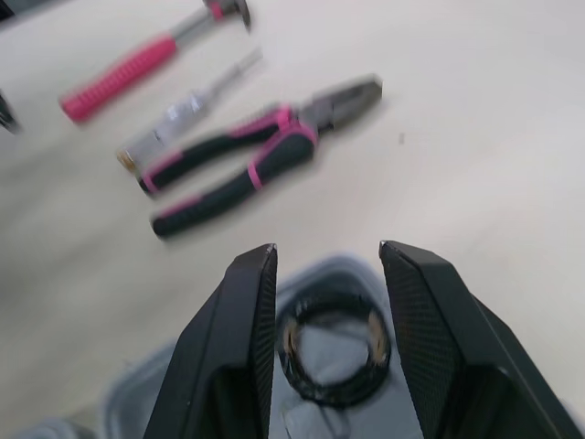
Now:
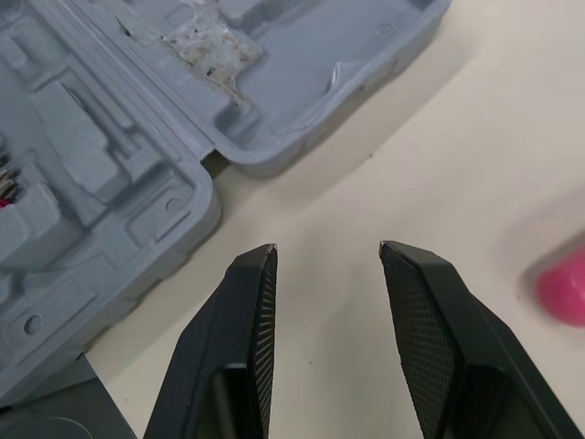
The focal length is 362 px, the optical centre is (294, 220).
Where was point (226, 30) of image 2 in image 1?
out of view
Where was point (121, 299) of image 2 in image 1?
out of view
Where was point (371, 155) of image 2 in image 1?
out of view
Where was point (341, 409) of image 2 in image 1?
out of view
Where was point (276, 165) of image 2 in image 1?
out of view
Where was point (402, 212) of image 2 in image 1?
out of view
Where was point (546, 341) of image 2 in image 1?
out of view
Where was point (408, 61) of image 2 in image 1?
out of view
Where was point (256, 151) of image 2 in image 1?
out of view
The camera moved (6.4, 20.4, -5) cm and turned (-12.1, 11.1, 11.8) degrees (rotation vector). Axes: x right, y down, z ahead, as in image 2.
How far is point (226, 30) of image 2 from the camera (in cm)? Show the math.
Same point in image 1: out of view, so can't triangulate
Depth ≈ 17.0 cm
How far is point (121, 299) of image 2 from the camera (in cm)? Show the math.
Same point in image 1: out of view, so can't triangulate
Depth ≈ 12.4 cm
